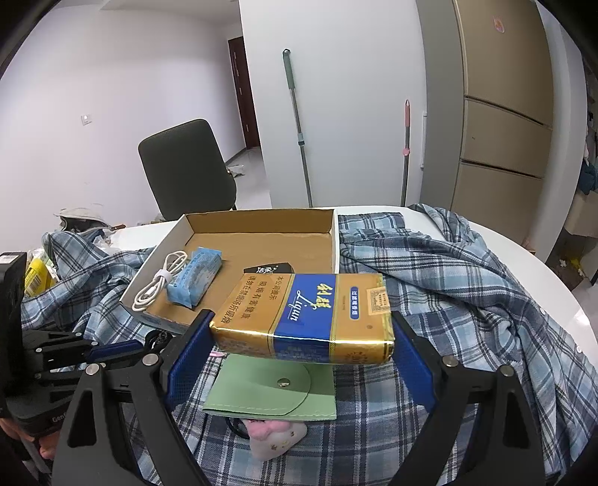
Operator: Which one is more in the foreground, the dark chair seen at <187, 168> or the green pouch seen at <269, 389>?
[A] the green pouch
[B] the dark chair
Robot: [A] the green pouch
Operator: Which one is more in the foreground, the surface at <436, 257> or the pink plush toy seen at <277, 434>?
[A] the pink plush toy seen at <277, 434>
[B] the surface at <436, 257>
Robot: [A] the pink plush toy seen at <277, 434>
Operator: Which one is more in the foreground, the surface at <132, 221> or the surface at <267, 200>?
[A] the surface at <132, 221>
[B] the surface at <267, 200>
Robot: [A] the surface at <132, 221>
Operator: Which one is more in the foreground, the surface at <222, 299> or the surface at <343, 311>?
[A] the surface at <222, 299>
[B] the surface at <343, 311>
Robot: [B] the surface at <343, 311>
